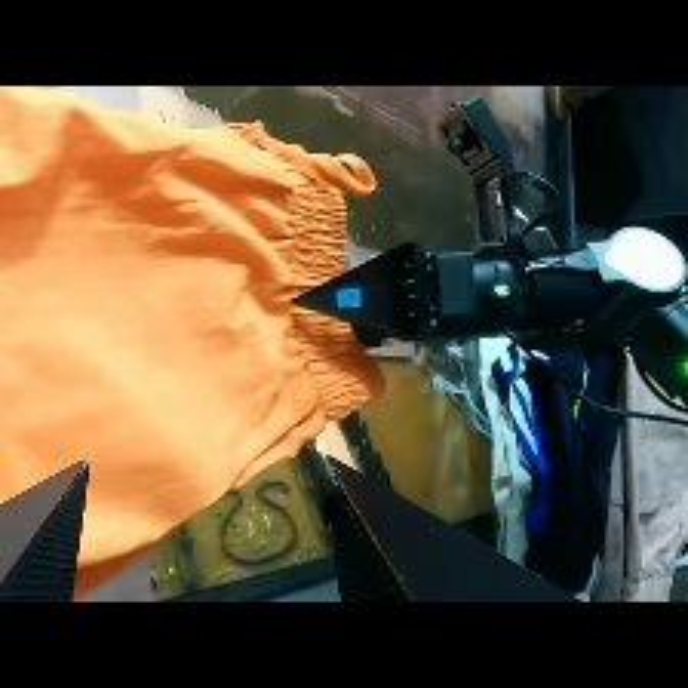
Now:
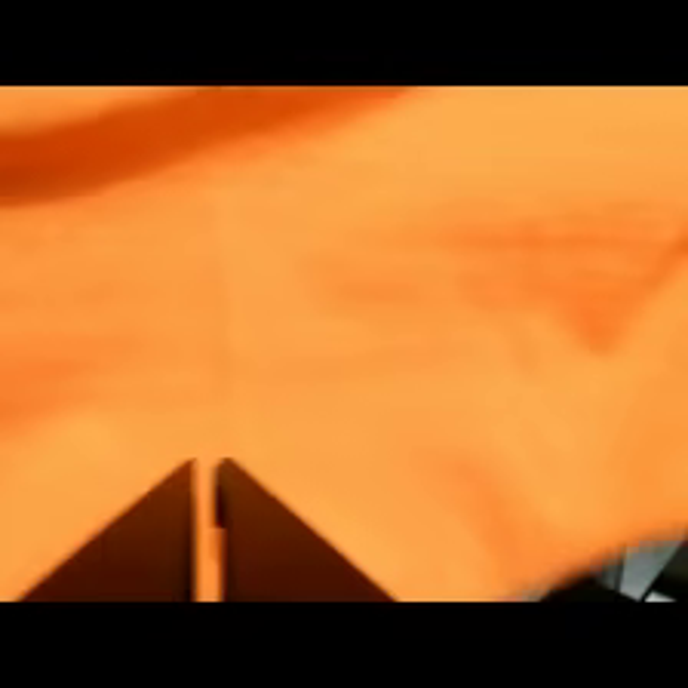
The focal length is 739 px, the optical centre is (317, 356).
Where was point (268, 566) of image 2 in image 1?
on the gripper
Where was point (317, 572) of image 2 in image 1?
on the gripper
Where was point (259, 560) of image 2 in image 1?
on the gripper
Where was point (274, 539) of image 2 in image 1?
on the gripper
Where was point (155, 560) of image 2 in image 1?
on the gripper
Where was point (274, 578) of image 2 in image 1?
on the gripper
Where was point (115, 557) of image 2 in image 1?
on the gripper
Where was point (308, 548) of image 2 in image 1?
on the gripper
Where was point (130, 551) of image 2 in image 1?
on the gripper
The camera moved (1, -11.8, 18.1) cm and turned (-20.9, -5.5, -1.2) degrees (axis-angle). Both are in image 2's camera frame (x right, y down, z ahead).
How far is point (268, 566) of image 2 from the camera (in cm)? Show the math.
Match in image 1: it moves with the camera, so can't triangulate
Depth ≈ 11.0 cm
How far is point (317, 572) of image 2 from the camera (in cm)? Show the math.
Match in image 1: it moves with the camera, so can't triangulate
Depth ≈ 10.8 cm
